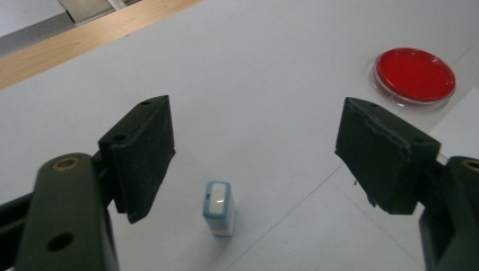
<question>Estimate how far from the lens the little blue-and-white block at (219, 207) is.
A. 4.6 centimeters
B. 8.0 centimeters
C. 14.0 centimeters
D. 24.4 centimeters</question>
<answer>C</answer>
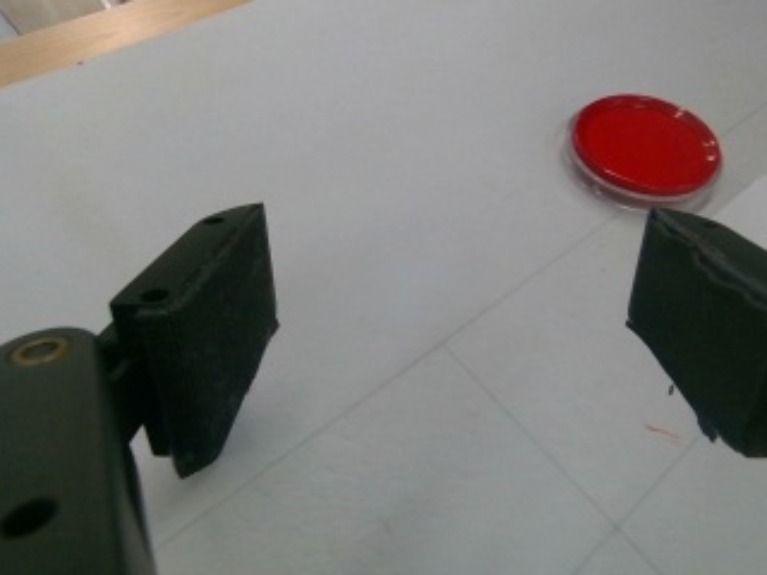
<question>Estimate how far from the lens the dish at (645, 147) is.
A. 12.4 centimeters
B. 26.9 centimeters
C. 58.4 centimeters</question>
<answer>B</answer>
